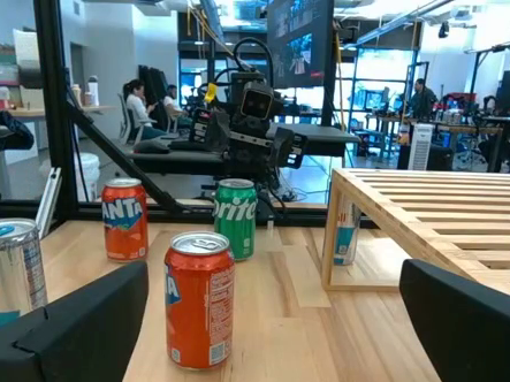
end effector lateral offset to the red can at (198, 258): 5 cm to the left.
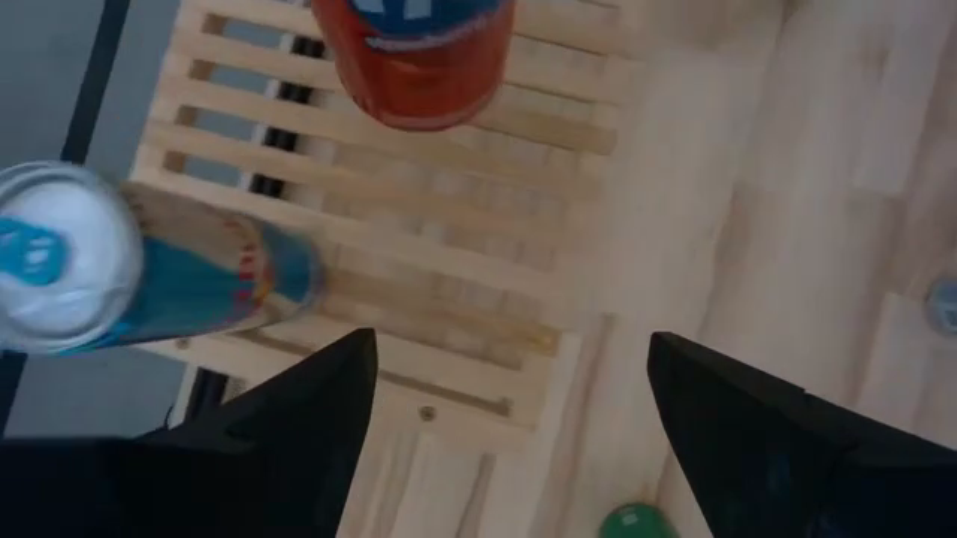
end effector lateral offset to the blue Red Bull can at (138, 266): 10 cm to the left.
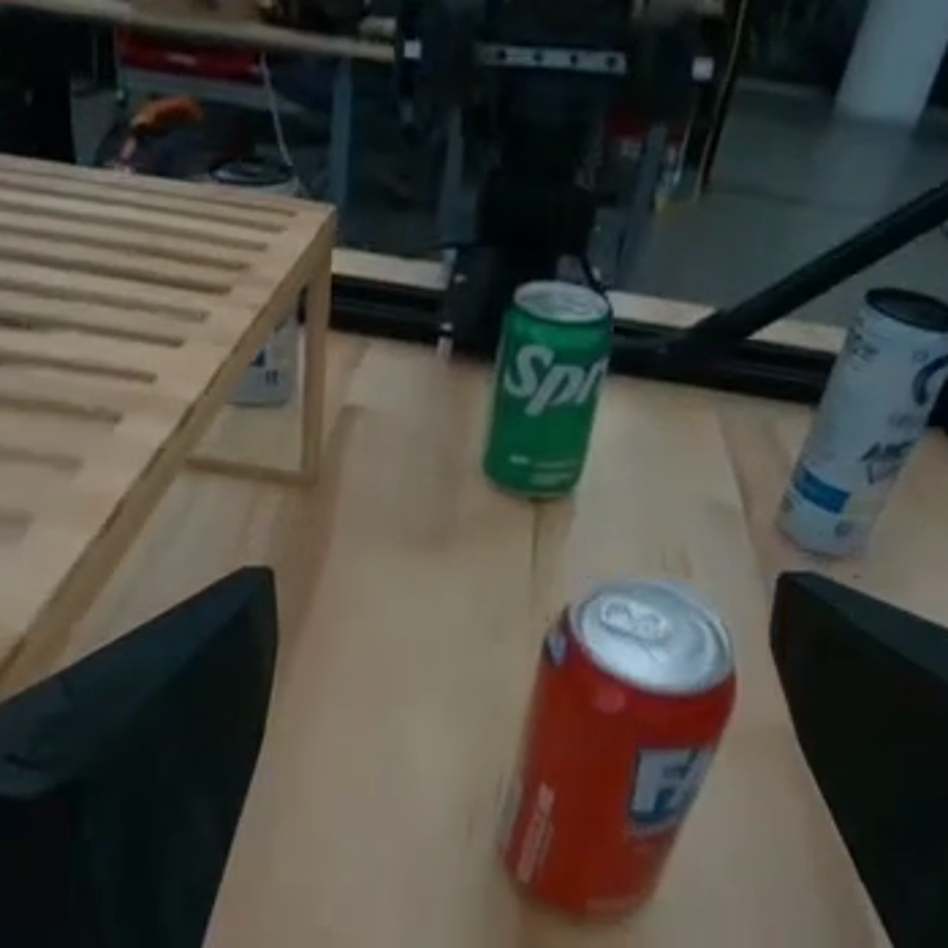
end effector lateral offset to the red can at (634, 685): 4 cm to the right.
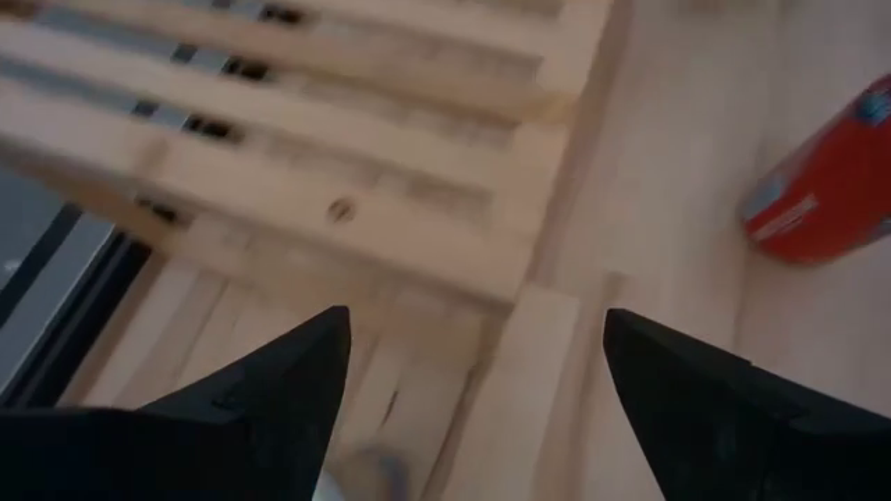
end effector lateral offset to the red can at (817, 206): 19 cm to the right.
